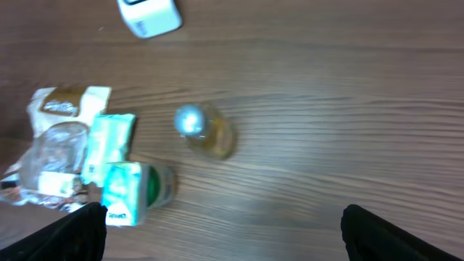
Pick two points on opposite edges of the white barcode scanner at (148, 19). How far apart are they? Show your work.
Real size ≈ 9.7 cm
Opposite edges: (123, 19), (180, 19)
Size in pixels = 180 - 123 = 57 px
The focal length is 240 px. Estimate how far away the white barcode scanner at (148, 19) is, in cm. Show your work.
Depth = focal length · real size / size in pixels = 240 · 9.7 / 57 = 40.8 cm
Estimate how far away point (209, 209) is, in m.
0.370
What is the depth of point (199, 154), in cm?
39.0
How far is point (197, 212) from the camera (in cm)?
37.3
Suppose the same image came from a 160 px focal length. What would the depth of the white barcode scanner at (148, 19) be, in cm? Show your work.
Depth = focal length · real size / size in pixels = 160 · 9.7 / 57 = 27.2 cm
